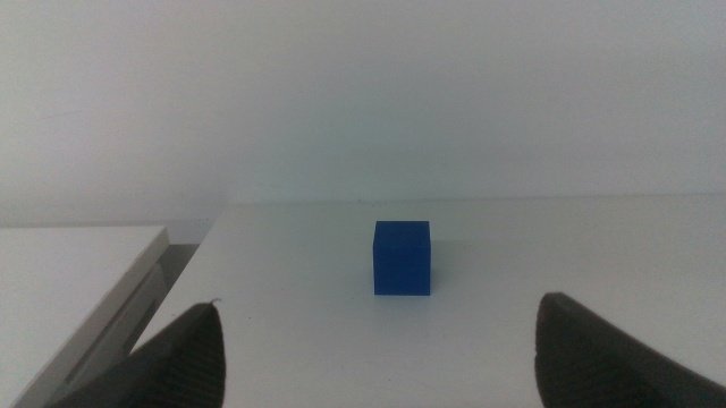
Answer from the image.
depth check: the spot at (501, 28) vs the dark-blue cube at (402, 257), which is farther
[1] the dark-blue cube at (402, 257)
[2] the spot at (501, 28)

2

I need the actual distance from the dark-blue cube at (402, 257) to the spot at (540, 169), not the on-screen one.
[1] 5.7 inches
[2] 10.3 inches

2

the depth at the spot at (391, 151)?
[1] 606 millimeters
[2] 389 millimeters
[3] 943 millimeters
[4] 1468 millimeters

1

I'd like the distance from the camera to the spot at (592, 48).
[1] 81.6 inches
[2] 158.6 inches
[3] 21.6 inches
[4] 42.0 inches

3

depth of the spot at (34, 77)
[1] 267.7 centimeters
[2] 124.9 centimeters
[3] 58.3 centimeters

3

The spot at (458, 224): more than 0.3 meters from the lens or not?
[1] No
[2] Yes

2

